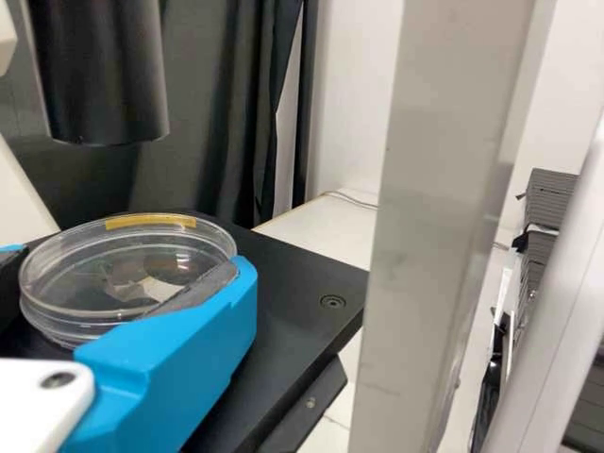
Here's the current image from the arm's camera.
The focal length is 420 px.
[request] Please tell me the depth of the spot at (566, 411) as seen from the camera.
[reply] Depth: 5.4 inches.
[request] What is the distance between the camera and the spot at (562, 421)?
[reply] The spot at (562, 421) sits about 5.4 inches away.
